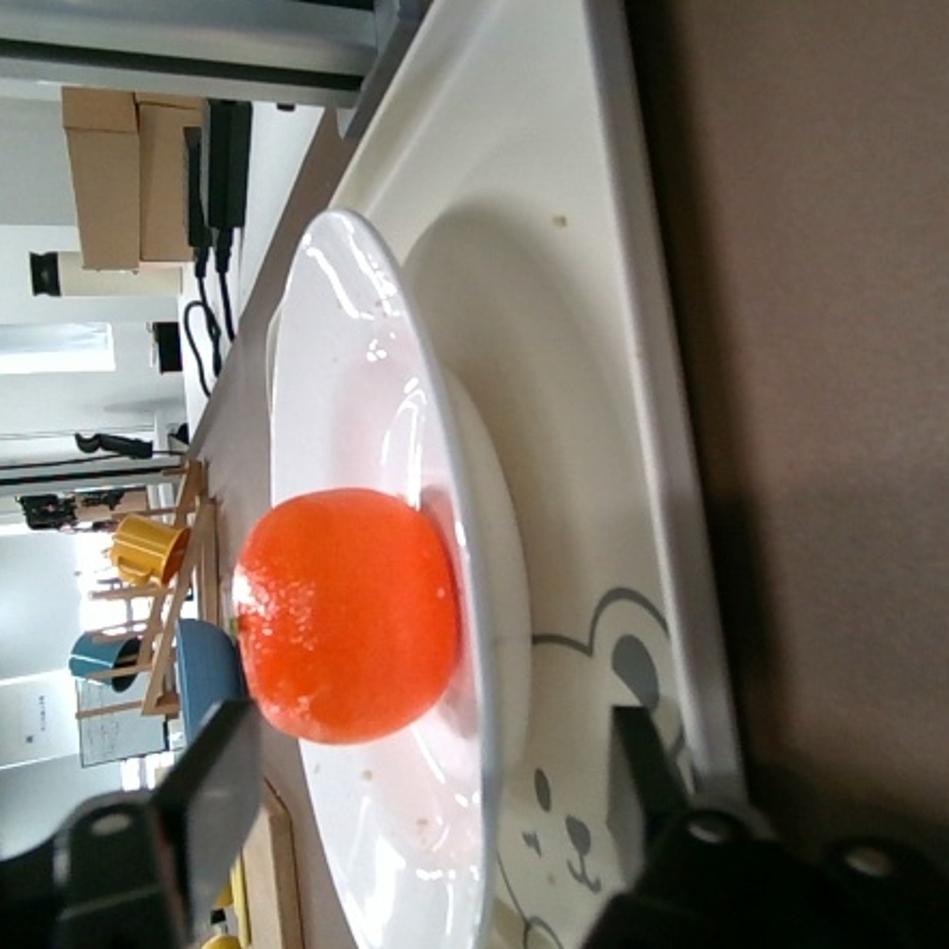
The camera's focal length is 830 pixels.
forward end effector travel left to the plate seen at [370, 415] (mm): 113
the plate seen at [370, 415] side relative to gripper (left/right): left
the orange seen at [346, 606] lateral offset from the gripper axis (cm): left 2.6
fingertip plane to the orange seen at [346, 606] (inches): 2.0
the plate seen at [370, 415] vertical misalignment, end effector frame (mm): up 55
